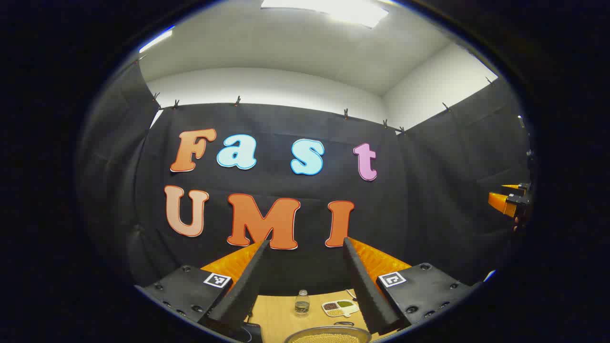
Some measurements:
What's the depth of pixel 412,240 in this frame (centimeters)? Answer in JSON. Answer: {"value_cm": 61}
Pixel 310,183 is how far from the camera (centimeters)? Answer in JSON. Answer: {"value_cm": 66}
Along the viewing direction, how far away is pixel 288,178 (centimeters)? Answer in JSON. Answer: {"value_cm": 66}
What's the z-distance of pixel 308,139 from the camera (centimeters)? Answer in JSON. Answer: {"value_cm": 70}
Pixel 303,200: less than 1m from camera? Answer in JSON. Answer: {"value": true}
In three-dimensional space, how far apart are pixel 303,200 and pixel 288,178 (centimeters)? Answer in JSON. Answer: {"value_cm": 13}
